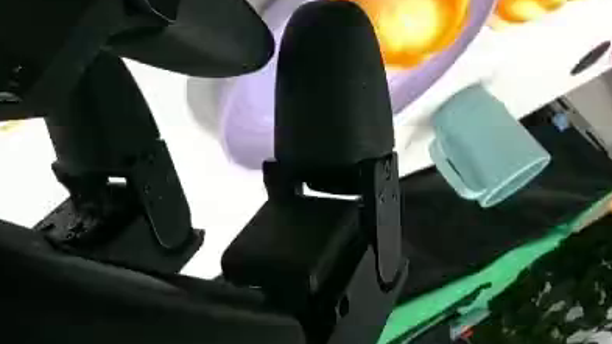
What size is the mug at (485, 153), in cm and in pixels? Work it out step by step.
True size ≈ 11.2 cm
Edges: (440, 106), (518, 189)
Size in the image = sqrt((518 - 440)^2 + (189 - 106)^2) = 114 px
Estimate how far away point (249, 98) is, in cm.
35.5
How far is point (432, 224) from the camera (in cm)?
106.5
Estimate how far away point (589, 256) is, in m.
3.70
